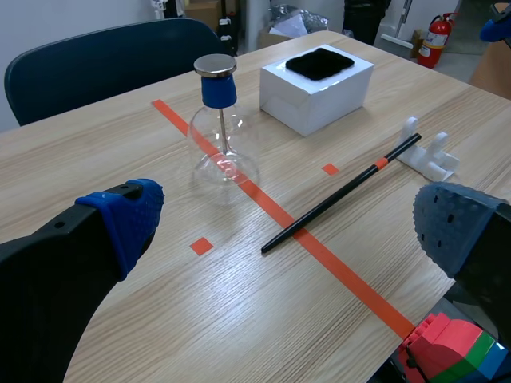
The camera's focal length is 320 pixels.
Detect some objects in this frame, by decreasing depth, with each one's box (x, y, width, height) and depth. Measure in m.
cardboard box: [258, 27, 34, 22], 2.161 m
red fire extinguisher: [418, 13, 39, 56], 2.151 m
clear plastic bag: [270, 4, 59, 30], 2.090 m
dark blue chair: [5, 18, 219, 107], 0.549 m
black fabric pad: [286, 48, 69, 33], 0.502 m
white box: [259, 45, 115, 91], 0.469 m
white plastic holder: [396, 117, 64, 64], 0.428 m
clear glass jar: [188, 104, 71, 82], 0.379 m

